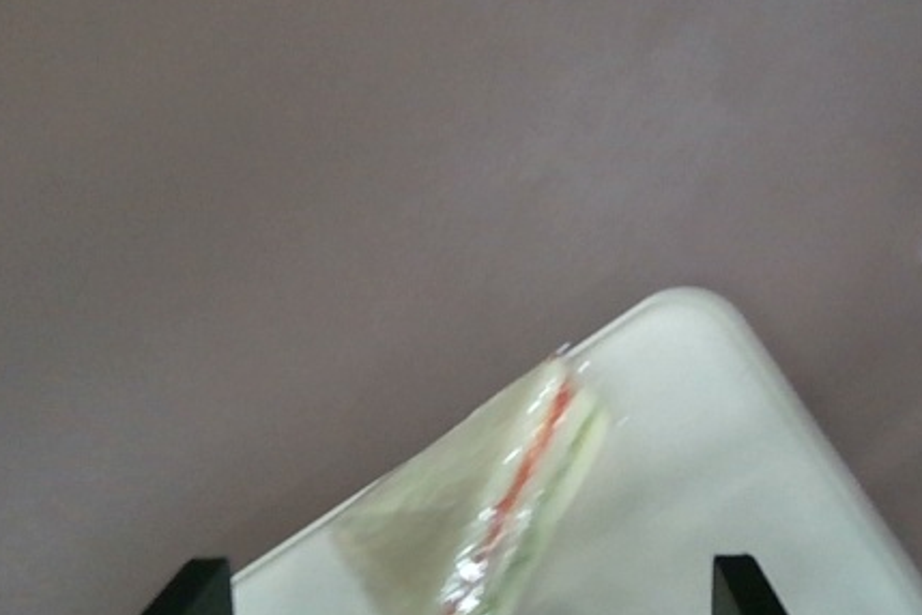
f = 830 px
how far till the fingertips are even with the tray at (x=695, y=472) 25.3 centimeters
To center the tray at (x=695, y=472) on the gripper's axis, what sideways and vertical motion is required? Right 9.0 centimeters, down 7.5 centimeters
